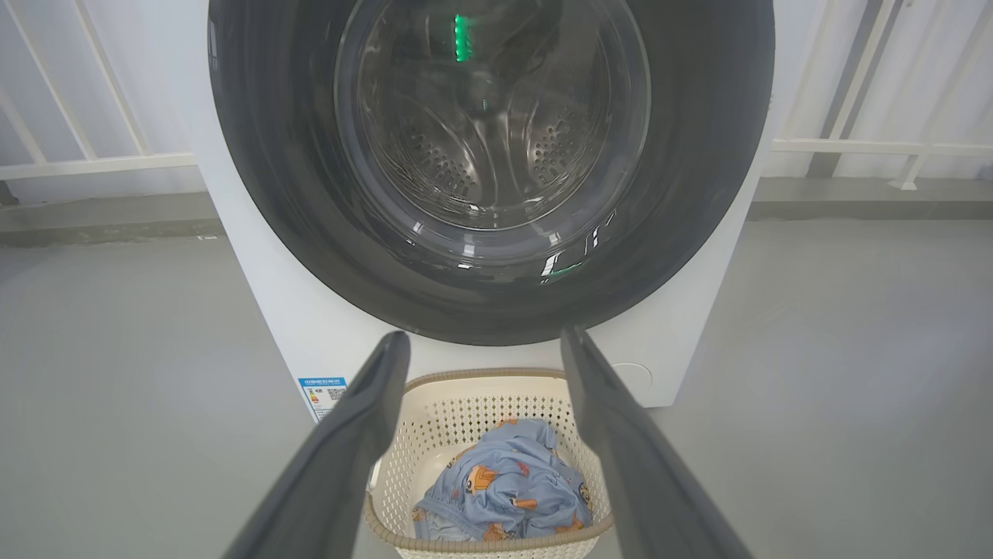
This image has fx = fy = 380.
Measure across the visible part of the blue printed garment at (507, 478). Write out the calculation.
True size ~ 18.8 cm
Endpoints: (434, 485), (579, 473)
Apparent size = sqrt((579 - 434)**2 + (485 - 473)**2) = 145 px
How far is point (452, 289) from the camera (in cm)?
41.9
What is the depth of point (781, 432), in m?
0.58
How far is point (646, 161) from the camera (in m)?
0.37
